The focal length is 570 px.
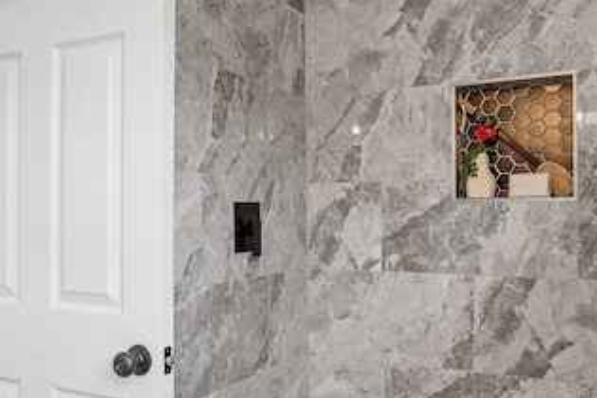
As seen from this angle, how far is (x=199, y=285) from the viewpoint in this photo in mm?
1708

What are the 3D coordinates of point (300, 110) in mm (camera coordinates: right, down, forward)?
(9, -345, 2329)

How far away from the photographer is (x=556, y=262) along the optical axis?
1.88 m

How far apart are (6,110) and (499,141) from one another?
158 centimetres

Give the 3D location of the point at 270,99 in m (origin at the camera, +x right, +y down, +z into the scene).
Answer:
(-0.10, -0.36, 2.13)

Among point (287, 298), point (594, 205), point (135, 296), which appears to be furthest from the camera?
point (287, 298)

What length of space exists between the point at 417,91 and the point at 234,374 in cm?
121

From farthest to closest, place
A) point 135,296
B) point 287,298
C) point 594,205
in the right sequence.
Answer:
point 287,298 > point 594,205 > point 135,296

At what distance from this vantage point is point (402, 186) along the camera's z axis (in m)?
2.16

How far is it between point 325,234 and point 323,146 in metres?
0.35

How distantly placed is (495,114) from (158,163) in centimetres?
129

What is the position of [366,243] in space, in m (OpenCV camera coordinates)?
(0.27, 0.18, 2.22)

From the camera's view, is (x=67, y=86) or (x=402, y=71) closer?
(x=67, y=86)

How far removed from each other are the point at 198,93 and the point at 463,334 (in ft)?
4.01

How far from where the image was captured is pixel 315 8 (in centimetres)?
238

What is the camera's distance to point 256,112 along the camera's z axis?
2.04m

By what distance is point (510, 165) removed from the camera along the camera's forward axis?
80.9 inches

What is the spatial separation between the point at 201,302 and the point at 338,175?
833 mm

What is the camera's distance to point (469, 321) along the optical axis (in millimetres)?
2003

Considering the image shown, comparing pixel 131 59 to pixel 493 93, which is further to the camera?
pixel 493 93

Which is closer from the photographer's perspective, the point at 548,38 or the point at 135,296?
the point at 135,296

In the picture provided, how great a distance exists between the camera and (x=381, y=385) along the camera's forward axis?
215cm

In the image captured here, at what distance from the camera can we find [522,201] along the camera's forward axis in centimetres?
195
